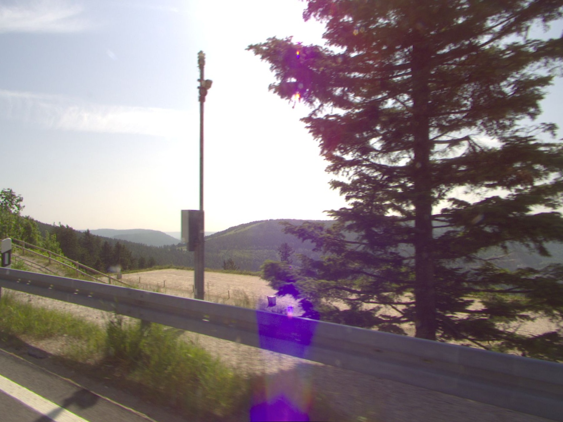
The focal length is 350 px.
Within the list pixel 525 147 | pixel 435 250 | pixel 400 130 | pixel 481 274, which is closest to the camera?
pixel 525 147

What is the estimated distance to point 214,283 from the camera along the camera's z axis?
57225mm

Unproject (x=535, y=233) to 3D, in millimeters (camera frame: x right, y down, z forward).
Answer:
(3421, 291, 4573)

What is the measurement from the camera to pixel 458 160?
6350 millimetres

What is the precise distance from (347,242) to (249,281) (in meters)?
51.7

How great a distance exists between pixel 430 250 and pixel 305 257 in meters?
3.26

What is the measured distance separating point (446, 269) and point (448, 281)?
459 millimetres

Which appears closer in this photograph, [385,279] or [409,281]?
[385,279]

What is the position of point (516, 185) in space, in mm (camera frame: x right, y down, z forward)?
(5012, -518, 7272)

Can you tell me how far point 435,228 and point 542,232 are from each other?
2.15m

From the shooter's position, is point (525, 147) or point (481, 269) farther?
point (481, 269)

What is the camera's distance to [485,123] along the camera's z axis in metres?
6.18

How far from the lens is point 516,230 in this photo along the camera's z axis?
467 centimetres

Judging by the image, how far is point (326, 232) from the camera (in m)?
8.78

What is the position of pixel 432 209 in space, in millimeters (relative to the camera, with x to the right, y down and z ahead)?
(2870, -33, 6501)

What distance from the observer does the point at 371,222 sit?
6.52m

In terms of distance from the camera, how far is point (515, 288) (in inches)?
230

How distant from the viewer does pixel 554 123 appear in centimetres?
584

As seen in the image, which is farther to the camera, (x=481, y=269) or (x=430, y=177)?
(x=481, y=269)

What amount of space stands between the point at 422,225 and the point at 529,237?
2.06m

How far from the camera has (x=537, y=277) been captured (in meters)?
6.00

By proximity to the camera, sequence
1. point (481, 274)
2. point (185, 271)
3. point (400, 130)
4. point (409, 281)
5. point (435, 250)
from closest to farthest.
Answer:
point (400, 130), point (435, 250), point (481, 274), point (409, 281), point (185, 271)

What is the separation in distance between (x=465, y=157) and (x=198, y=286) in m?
52.3
